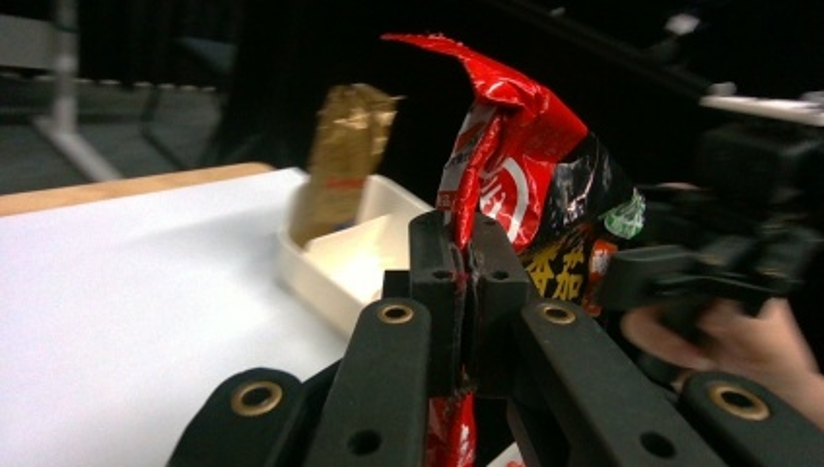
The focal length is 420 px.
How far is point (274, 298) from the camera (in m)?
0.38
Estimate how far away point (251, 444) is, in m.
0.05
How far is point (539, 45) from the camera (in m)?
1.03
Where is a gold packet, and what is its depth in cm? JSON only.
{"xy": [356, 117], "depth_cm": 37.0}
